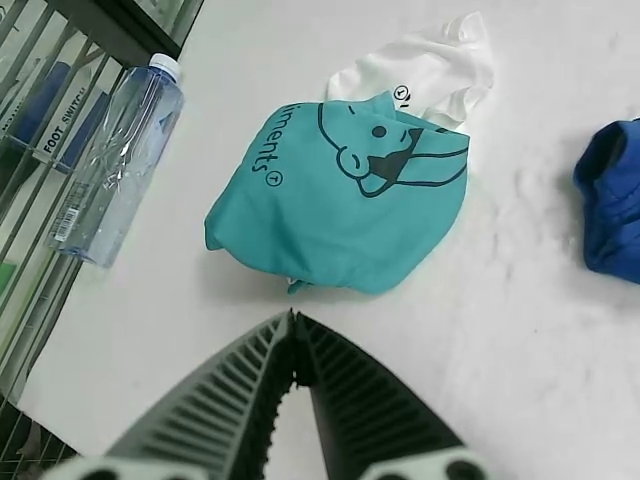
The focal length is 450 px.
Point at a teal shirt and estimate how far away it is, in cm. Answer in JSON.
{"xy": [345, 190], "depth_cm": 31.1}
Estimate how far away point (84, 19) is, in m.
0.494
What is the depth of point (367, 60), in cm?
39.5
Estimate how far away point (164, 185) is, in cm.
47.6
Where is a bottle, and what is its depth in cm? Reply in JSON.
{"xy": [94, 219], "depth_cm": 44.6}
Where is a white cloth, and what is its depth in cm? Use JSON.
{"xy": [438, 74], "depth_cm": 35.9}
